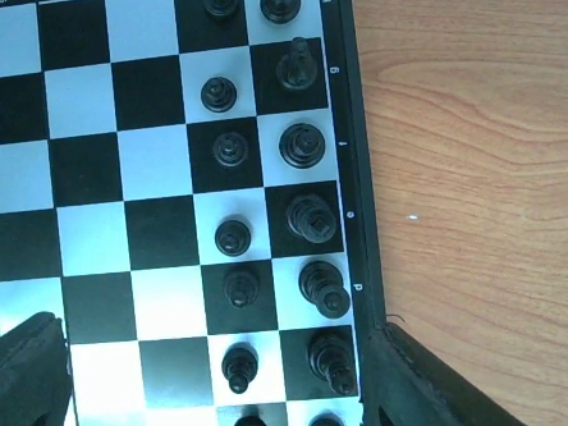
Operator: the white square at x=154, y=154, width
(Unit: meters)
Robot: 0.03m
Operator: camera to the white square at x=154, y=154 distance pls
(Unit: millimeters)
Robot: 225mm
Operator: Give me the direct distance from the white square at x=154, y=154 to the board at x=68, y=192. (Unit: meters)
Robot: 0.04m
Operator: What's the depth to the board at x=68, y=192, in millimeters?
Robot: 229mm
